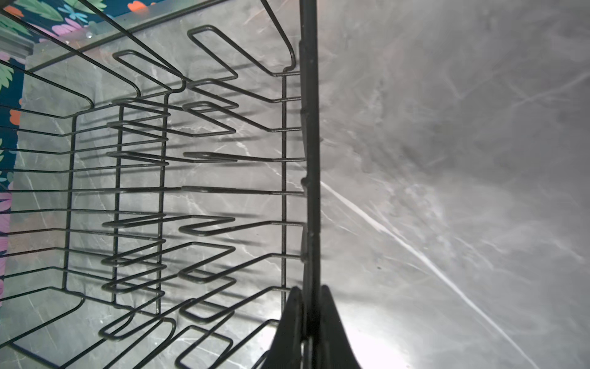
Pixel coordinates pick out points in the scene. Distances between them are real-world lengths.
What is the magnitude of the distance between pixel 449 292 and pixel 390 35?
0.663 feet

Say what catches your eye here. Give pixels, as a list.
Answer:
- dish rack [310,128]

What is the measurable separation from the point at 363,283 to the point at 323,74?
0.181 meters

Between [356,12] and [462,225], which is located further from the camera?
[356,12]

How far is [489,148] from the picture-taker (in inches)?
6.02

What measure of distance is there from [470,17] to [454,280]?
0.191 metres

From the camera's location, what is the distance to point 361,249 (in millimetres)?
178

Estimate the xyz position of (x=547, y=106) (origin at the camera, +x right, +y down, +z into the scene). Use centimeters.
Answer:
(16.6, -4.6, 14.3)

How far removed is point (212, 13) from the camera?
24.6 centimetres

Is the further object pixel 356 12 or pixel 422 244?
pixel 356 12

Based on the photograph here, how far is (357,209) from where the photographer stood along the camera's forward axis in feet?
0.594

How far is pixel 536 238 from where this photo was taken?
0.142 metres

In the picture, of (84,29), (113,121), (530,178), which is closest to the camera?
(530,178)

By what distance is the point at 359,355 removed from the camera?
0.175m

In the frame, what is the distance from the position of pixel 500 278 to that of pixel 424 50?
0.172 m

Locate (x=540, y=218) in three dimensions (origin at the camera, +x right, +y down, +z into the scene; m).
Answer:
(0.159, 0.027, 0.142)

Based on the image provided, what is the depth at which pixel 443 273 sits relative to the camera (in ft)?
0.520

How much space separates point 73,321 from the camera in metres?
0.302
